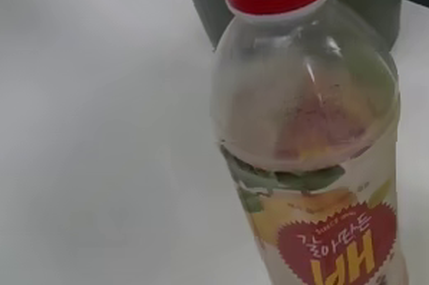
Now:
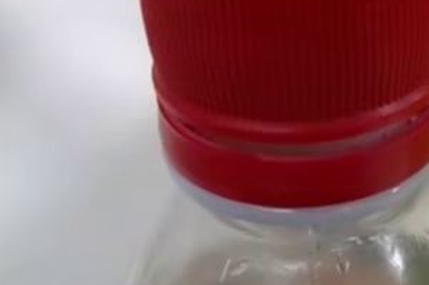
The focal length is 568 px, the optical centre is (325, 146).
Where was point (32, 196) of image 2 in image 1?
[80, 107]
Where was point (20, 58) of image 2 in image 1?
[55, 8]
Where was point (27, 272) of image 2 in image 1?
[84, 156]
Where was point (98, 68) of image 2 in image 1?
[120, 13]
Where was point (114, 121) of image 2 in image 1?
[137, 51]
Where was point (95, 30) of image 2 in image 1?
out of view
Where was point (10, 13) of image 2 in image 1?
out of view
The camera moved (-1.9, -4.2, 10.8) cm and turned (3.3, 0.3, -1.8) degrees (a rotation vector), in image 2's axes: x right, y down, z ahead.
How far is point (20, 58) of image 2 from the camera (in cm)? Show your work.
Match in image 1: (55, 8)
Lens distortion: small
With the camera's turn undone = (55, 8) rotated by (-3.3, -0.3, 1.8) degrees = (59, 34)
Parallax in x = 59 - 20 = 39 px
Pixels from centre = 59 - 325 = -266 px
Depth = (focal length * move right - pixels from centre * move ahead) / parallax = (568 * (-1.9) - (-266) * 10.8) / 39 = (-1079.2 - (-2872.8)) / 39 = 1793.6 / 39 = 46.0 cm
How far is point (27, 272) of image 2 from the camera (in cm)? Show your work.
Match in image 1: (84, 156)
Lens distortion: small
With the camera's turn undone = (84, 156) rotated by (-3.3, -0.3, 1.8) degrees = (79, 181)
Parallax in y = 181 - 272 = -91 px
Pixels from centre = 181 - 146 = 35 px
Depth = (focal length * move down - pixels from centre * move ahead) / parallax = (568 * (-4.2) - 35 * 10.8) / (-91) = (-2385.6 - 378) / (-91) = -2763.6 / (-91) = 30.4 cm
